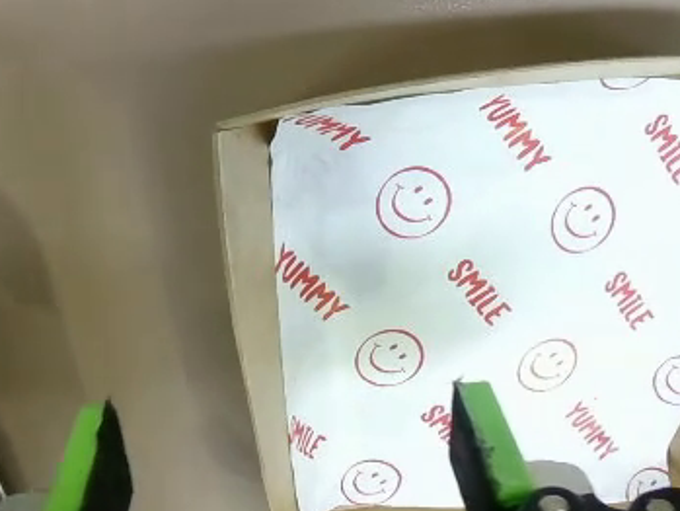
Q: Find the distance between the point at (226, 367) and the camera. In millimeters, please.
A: About 183 mm.
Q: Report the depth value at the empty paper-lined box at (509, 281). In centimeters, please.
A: About 17.6 cm.
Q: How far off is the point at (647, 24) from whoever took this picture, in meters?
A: About 0.156 m.
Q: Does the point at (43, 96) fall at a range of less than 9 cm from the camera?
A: Nope.
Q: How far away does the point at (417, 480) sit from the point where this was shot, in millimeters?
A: About 203 mm.
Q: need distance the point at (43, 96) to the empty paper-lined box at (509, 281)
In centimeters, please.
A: About 12.1 cm.
